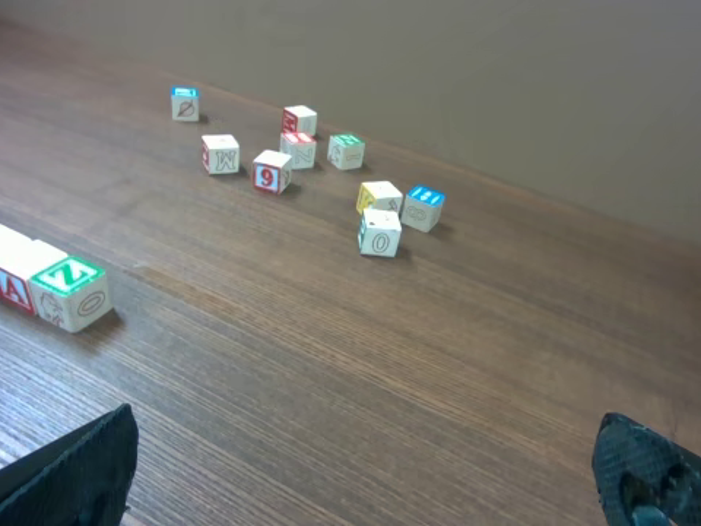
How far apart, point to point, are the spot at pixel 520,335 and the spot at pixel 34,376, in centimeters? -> They're about 31.6 cm apart.
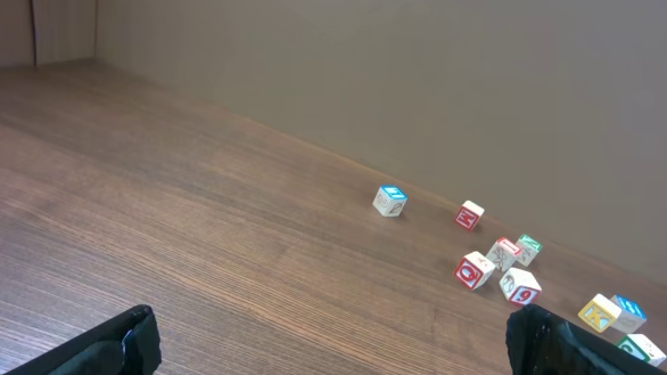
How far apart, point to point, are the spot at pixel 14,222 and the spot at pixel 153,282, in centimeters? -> They're about 12.4 cm apart.
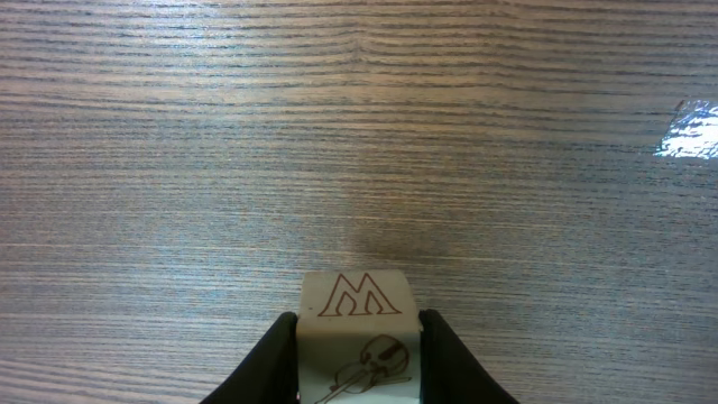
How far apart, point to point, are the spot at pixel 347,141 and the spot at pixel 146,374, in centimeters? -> They're about 14.8 cm apart.
